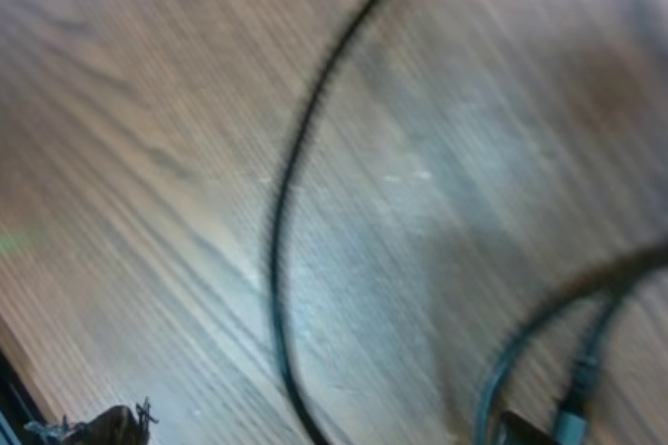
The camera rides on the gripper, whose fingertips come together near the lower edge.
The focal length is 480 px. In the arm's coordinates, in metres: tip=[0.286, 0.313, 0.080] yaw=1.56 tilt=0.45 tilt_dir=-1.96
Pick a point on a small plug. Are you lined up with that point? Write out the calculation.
Small plug: pixel (572, 423)
Going straight down, the gripper lands at: (424, 296)
Error right in the image ≈ 0.053 m
Error up in the image ≈ -0.036 m
Image right, in the arm's axes = (cos(yaw), sin(yaw)) = (cos(1.56), sin(1.56)) = (0.011, 1.000)
Image up, in the arm's axes = (-sin(yaw), cos(yaw)) = (-1.000, 0.011)
Move = error right * image right + error up * image up = 0.053 * (0.011, 1.000) + (-0.036) * (-1.000, 0.011) = (0.037, 0.053) m
New position = tip + move = (0.286, 0.313) + (0.037, 0.053) = (0.323, 0.366) m
Length of the move = sqrt(0.037^2 + 0.053^2) = 0.065 m
Lined up (within 0.02 m)? 0.065 >= 0.02, so no
